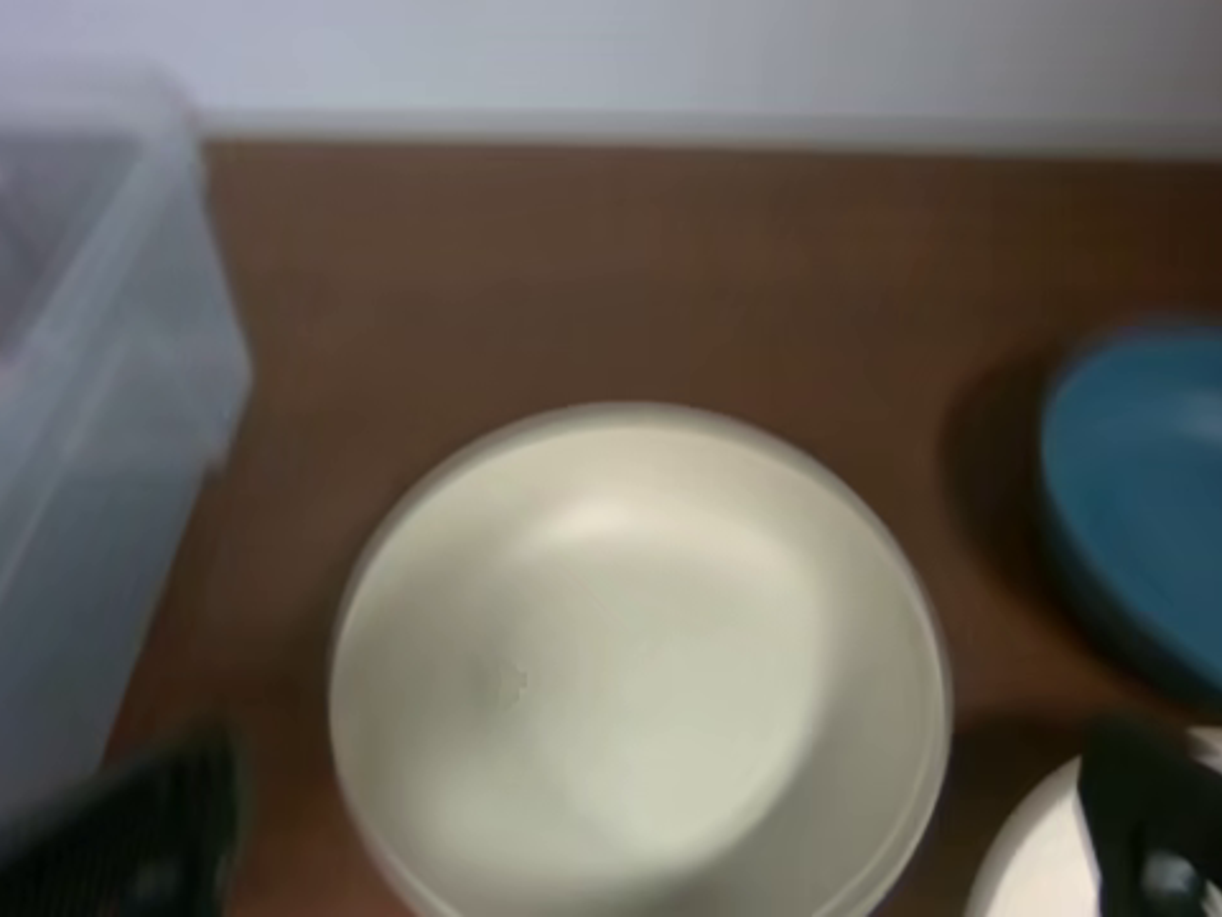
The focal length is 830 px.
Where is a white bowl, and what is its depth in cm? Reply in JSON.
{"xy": [640, 673], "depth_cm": 32.0}
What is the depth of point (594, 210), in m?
0.521
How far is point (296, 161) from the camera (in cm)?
53.9
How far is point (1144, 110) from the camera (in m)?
0.576
